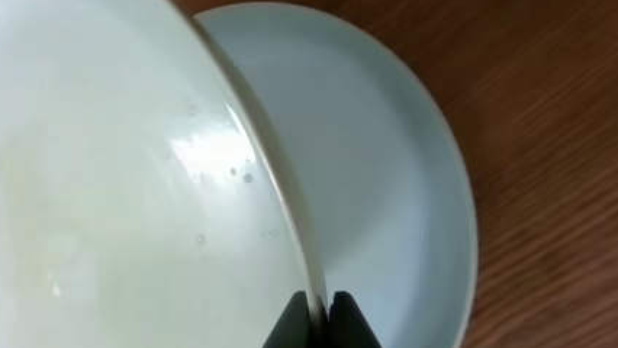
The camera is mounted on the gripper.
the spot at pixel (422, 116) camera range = 17.7 cm
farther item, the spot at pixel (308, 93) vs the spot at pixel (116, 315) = the spot at pixel (308, 93)
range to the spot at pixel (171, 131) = 12.4 cm
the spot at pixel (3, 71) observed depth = 14.1 cm
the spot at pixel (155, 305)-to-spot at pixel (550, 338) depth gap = 2.2 cm
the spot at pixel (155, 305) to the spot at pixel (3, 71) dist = 8.3 cm
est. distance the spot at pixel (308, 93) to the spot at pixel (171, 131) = 8.1 cm
